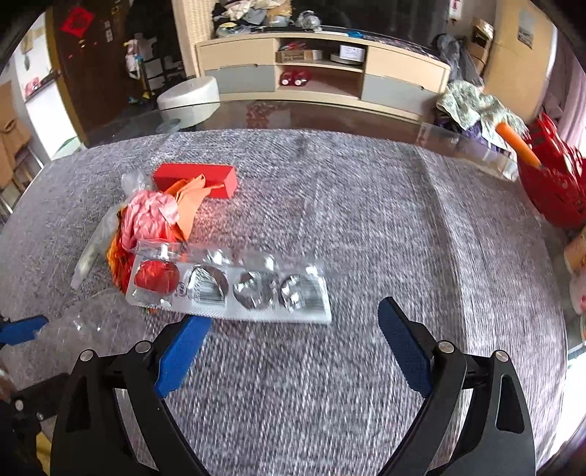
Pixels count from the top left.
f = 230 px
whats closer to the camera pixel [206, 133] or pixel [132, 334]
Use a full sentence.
Comparing pixel [206, 133] with pixel [132, 334], the nearer to the camera is pixel [132, 334].

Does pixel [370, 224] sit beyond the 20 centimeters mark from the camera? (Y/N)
N

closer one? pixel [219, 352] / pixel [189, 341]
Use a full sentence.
For pixel [219, 352] versus pixel [189, 341], closer to the camera is pixel [189, 341].

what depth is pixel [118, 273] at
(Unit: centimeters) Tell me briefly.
Pixel [118, 273] sits 10.4 centimeters from the camera.

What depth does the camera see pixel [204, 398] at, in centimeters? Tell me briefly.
The photo places pixel [204, 398] at a depth of 9.6 centimeters.

